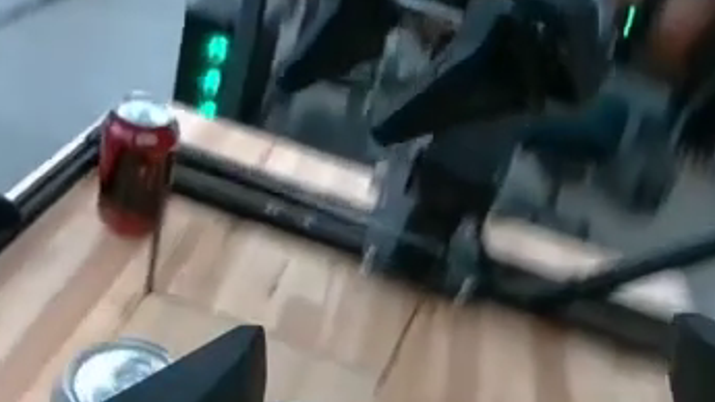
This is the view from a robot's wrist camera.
Report the depth difference of pixel (x=612, y=189) with respect to pixel (x=241, y=351).
2.25 metres

Give an estimate of the distance between pixel (x=612, y=189) and pixel (x=152, y=92).
1.76 metres

Which is closer to where the photo was taken from, pixel (x=23, y=54) or pixel (x=378, y=293)?
Pixel (x=378, y=293)

What is the direct line distance between pixel (x=241, y=351) and pixel (x=23, y=54)?
2.87 metres

what's the real distance pixel (x=599, y=137) to pixel (x=454, y=162)
1.38 metres

